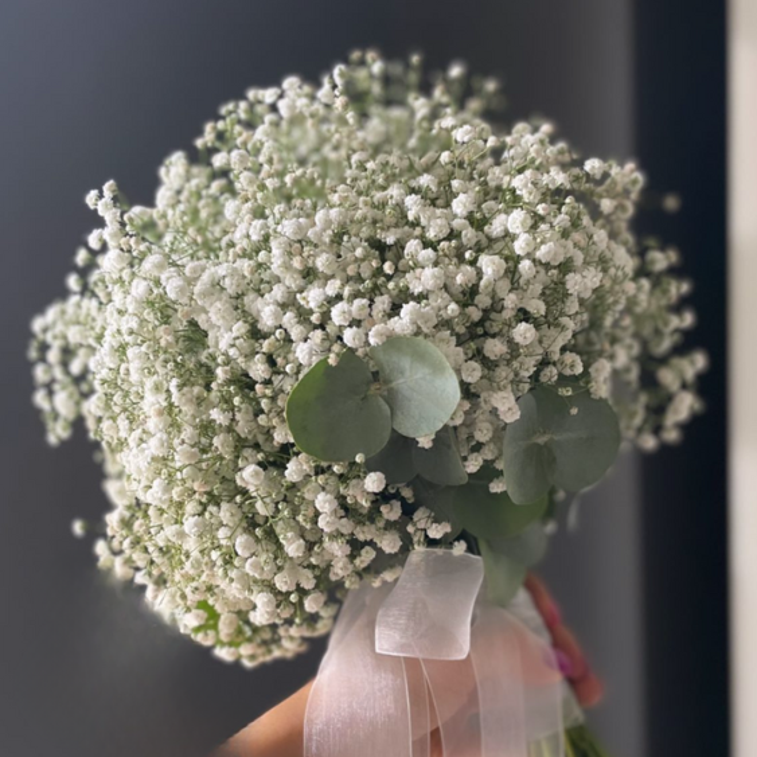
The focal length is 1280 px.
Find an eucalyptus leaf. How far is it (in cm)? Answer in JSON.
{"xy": [558, 444], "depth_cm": 48.0}
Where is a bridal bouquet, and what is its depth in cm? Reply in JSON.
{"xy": [359, 354], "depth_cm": 45.5}
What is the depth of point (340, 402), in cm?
44.9
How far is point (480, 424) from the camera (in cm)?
46.3
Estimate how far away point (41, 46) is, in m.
0.613
